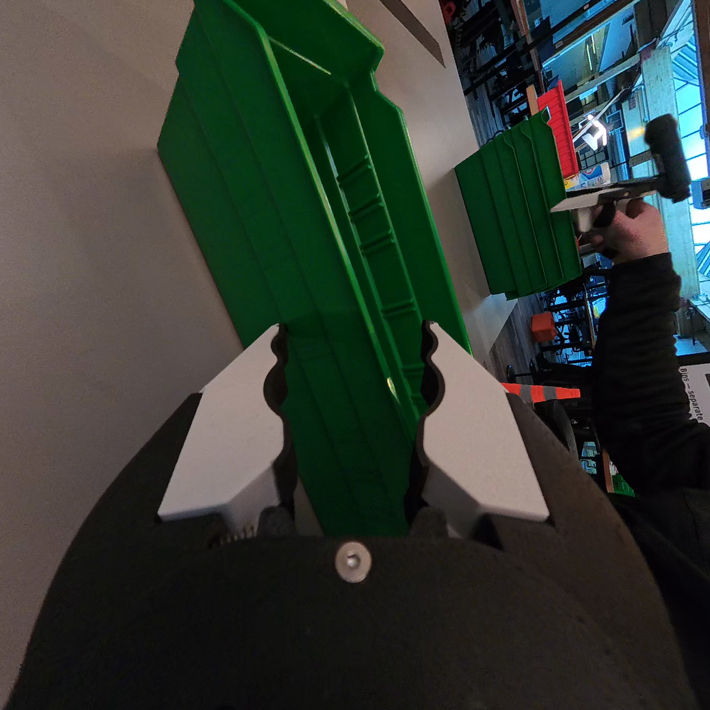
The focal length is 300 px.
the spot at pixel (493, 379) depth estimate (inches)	3.8
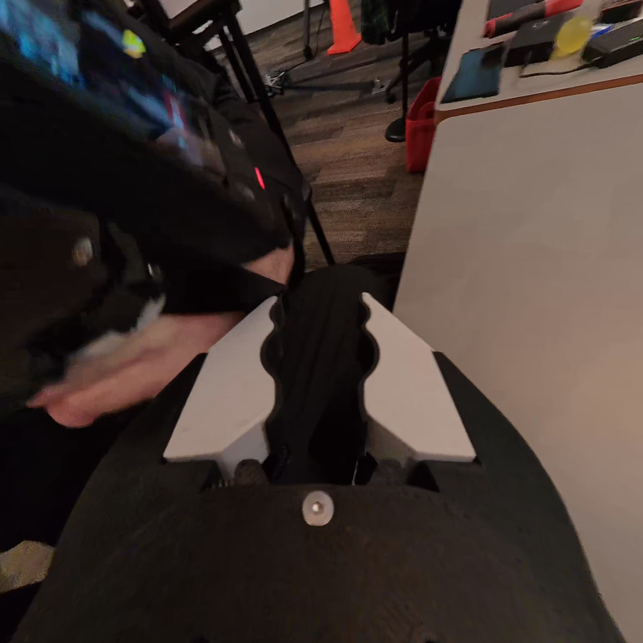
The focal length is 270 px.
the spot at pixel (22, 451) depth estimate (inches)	7.2
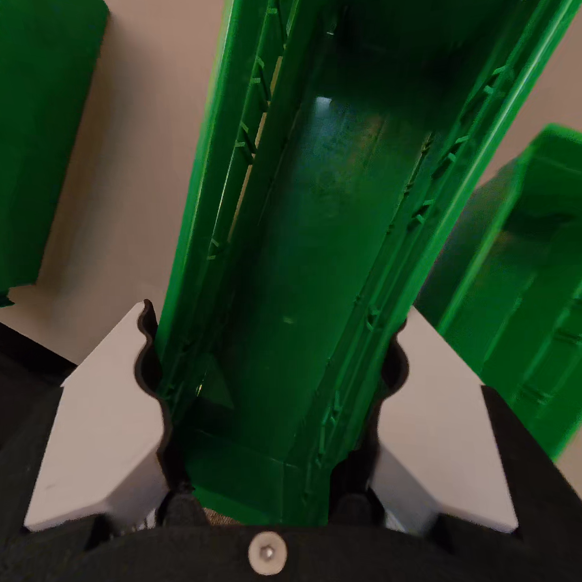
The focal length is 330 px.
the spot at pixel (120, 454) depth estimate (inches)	2.4
